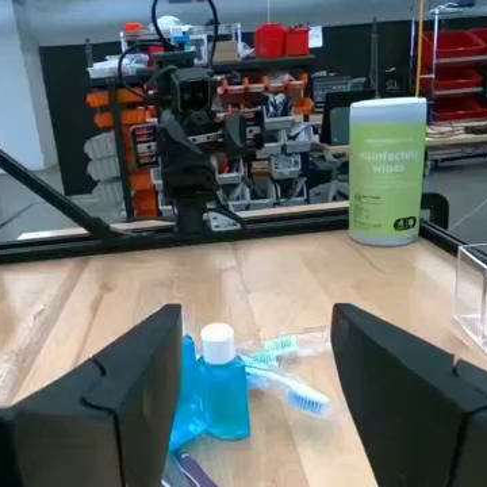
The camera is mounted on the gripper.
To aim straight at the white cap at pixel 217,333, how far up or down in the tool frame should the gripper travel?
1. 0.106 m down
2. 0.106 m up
1.

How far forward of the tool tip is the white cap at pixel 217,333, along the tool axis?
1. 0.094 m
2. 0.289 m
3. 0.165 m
3.

